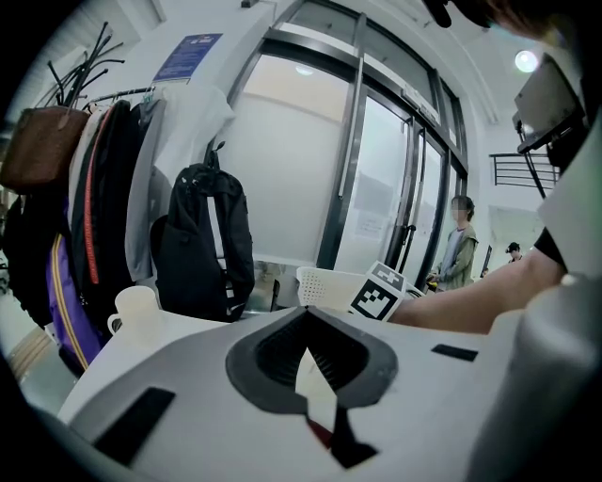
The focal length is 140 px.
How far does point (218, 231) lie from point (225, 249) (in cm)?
6.9

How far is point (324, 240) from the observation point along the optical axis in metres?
1.08

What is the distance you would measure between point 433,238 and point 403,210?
2.750 ft

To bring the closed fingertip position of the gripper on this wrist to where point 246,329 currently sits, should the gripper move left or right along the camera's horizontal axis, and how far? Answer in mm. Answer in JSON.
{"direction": "left", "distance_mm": 41}

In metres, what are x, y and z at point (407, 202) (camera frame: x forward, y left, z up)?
(1.235, -1.071, 0.360)

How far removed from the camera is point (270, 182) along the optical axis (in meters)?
0.95

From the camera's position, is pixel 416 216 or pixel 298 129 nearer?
pixel 298 129

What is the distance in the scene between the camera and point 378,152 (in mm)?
1079

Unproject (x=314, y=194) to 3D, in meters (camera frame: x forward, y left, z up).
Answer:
(1.039, -0.089, 0.329)

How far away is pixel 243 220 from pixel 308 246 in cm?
69.5

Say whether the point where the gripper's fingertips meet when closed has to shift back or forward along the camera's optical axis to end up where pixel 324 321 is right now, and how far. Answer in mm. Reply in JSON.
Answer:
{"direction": "back", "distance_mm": 27}

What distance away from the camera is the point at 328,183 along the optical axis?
3.424 ft

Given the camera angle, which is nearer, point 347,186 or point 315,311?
point 315,311

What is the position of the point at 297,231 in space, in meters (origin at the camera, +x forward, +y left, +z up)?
(1.072, 0.039, 0.053)

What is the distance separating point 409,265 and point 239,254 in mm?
1857

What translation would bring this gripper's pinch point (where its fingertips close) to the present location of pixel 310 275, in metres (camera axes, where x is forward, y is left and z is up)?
(0.247, -0.013, -0.043)

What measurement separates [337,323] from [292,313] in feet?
0.11

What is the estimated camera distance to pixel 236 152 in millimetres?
849

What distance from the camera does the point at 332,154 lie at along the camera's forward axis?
3.304ft

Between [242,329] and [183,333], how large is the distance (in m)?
0.30

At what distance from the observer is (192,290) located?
323 millimetres

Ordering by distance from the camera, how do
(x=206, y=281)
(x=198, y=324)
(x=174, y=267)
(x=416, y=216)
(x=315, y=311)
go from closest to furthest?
1. (x=315, y=311)
2. (x=198, y=324)
3. (x=174, y=267)
4. (x=206, y=281)
5. (x=416, y=216)

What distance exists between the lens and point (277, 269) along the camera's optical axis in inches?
45.62

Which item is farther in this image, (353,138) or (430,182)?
(430,182)

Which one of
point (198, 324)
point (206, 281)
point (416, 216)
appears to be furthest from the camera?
point (416, 216)

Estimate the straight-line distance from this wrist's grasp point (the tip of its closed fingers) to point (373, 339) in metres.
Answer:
0.06

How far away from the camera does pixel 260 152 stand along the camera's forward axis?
0.89m
